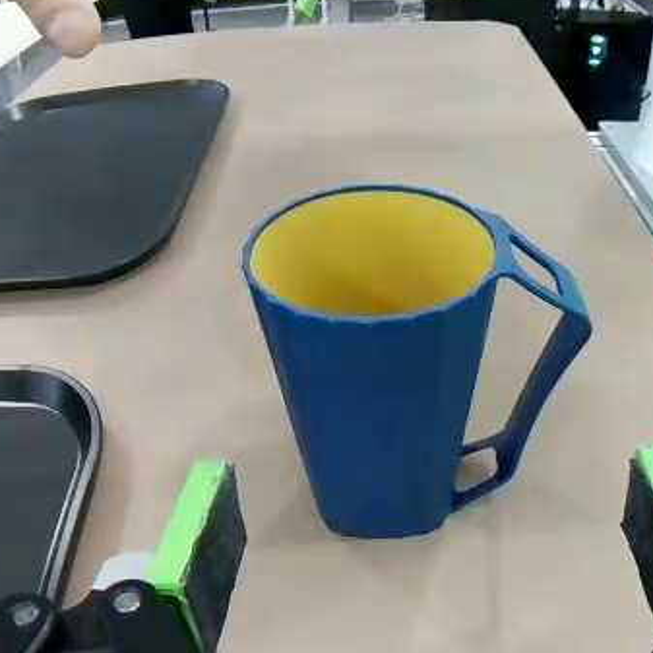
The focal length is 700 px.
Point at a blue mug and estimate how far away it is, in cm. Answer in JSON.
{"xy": [371, 279], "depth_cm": 25.5}
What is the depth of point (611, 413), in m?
0.31
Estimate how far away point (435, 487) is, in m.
0.24
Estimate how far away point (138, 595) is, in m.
0.09
